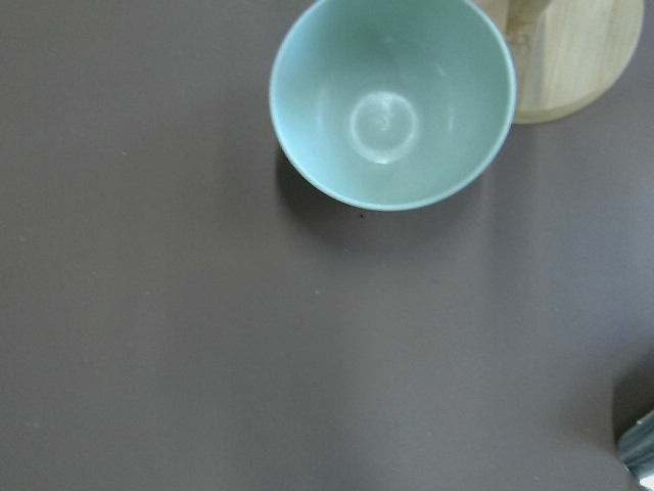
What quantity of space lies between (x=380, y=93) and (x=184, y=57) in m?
0.139

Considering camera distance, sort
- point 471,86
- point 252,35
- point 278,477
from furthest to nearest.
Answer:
point 252,35 > point 278,477 > point 471,86

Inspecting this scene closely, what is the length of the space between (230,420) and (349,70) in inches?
9.58

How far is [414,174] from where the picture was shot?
11.67 inches

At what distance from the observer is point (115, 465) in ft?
1.024

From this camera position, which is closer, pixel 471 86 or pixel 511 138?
pixel 471 86

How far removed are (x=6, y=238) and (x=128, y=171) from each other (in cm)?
9.8

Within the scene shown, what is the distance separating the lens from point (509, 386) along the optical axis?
0.300m

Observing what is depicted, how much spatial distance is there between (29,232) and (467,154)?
0.297m

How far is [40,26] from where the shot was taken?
13.29 inches

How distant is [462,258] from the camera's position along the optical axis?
0.308 m

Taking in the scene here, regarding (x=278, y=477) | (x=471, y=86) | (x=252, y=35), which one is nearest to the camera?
(x=471, y=86)

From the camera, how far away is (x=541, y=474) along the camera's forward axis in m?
0.296

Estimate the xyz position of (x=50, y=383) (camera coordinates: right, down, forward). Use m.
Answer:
(-0.188, 0.094, 0.319)

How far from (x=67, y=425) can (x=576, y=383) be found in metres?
0.334

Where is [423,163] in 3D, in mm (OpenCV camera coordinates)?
(60, -51, 298)

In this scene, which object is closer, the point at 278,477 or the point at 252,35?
the point at 278,477

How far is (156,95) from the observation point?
32.9cm

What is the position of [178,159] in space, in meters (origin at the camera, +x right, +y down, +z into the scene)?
(-0.103, -0.058, 0.325)

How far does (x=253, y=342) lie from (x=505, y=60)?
228 mm

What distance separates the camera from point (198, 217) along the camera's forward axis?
1.054 ft

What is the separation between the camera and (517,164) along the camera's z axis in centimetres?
31.0
